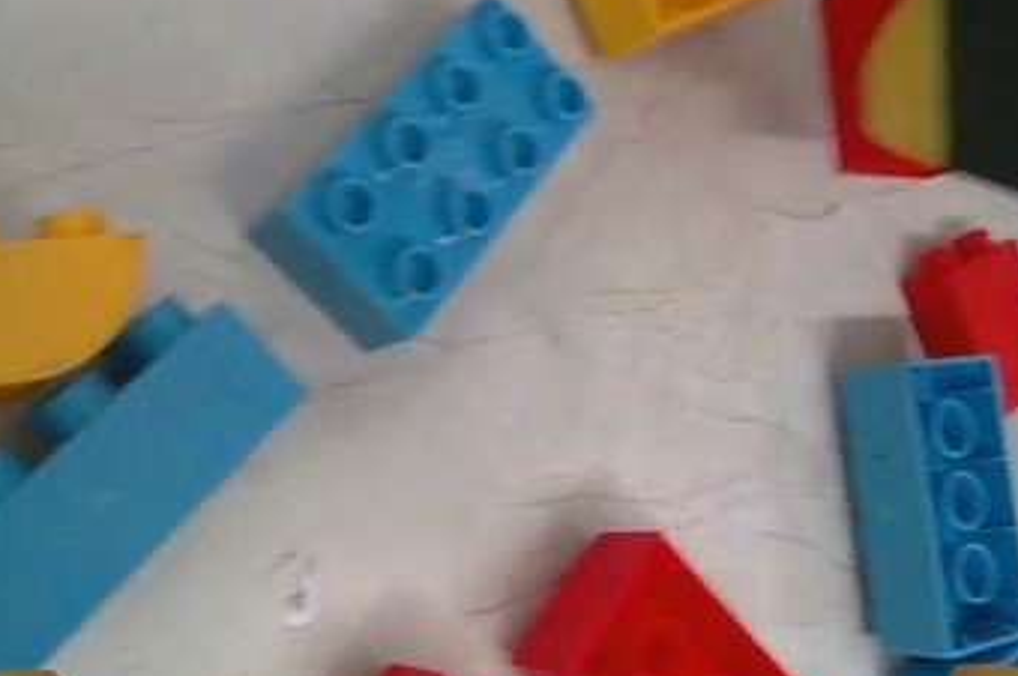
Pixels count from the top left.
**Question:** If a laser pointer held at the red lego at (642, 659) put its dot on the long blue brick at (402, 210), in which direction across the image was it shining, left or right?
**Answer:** Left.

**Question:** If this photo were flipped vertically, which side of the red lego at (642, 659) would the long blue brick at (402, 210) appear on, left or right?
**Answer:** Left.

